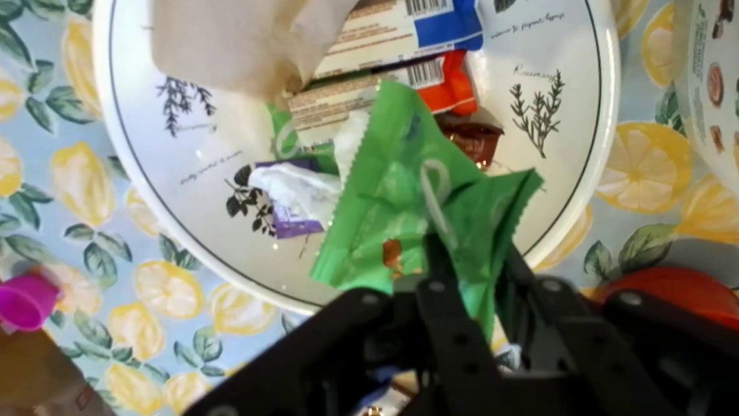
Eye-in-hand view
Input: distance camera pixel column 719, row 134
Output: 0.245 m
Input: Distance to the purple wrapper at column 297, row 225 exceeds distance to the green wrapper at column 383, row 193 by how much?
Output: 0.228 m
Input: closer to camera: the white plate at column 607, row 76 or the shiny brown wrapper at column 476, row 141?
Output: the white plate
Input: Work out how far the orange-ended wrapper at column 450, row 83 is from the camera's viewpoint.
Output: 0.317 m
